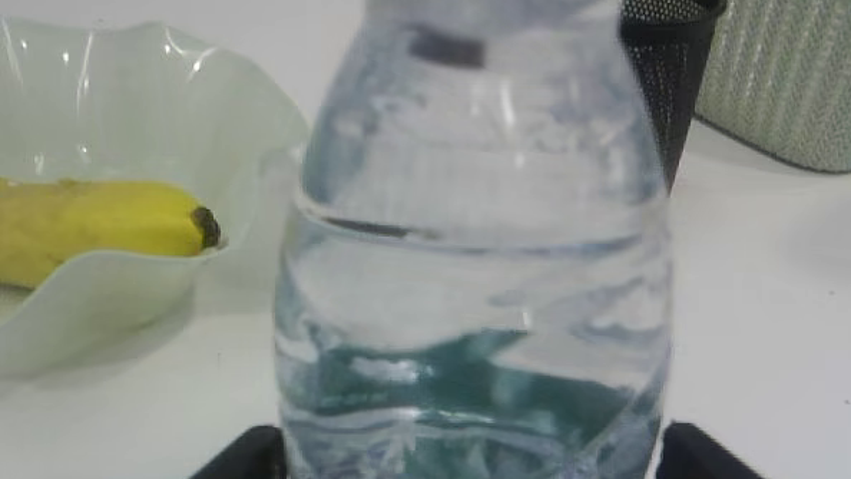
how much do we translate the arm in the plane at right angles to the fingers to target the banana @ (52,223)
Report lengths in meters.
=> Just 0.135 m to the left and 0.010 m up.
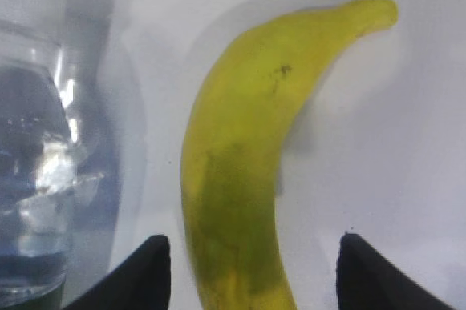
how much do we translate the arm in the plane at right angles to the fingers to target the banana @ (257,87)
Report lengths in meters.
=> Just 0.001 m to the right and 0.049 m up.
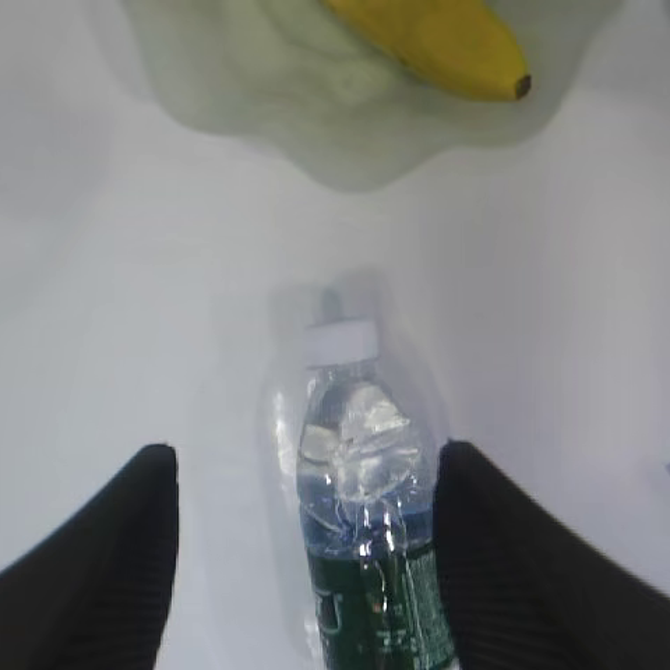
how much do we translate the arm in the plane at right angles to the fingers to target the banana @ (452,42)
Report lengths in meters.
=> Just 0.059 m to the right and 0.074 m up.
